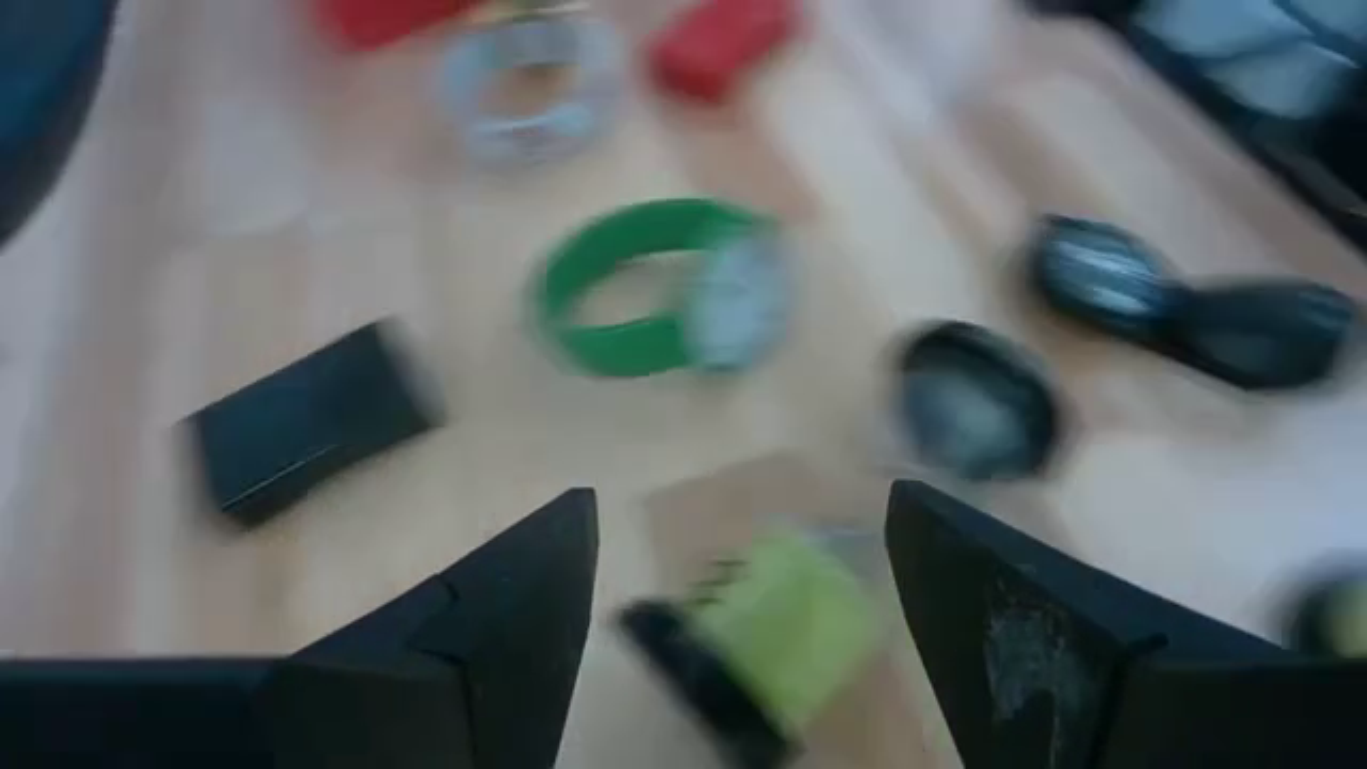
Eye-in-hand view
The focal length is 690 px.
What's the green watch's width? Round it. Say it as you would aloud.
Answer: seven centimetres
